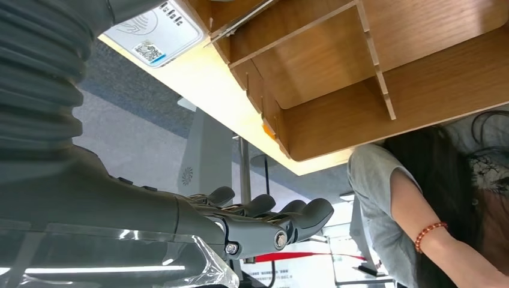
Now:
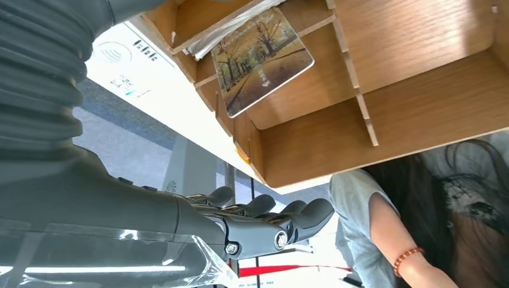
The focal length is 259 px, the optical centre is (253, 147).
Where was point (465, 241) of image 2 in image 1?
[492, 218]
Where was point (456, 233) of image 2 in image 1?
[482, 211]
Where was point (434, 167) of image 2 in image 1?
[459, 143]
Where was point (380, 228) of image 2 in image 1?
[402, 204]
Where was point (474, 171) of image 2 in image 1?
[502, 146]
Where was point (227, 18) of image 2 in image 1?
out of view
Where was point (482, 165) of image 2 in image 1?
out of view
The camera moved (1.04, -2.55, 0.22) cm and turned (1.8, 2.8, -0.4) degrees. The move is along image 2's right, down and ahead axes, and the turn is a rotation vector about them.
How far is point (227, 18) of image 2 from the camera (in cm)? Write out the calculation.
Same point in image 1: out of view, so can't triangulate
Depth ≈ 14.3 cm
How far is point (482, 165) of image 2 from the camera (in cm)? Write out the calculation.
Same point in image 1: out of view, so can't triangulate
Depth ≈ 41.4 cm
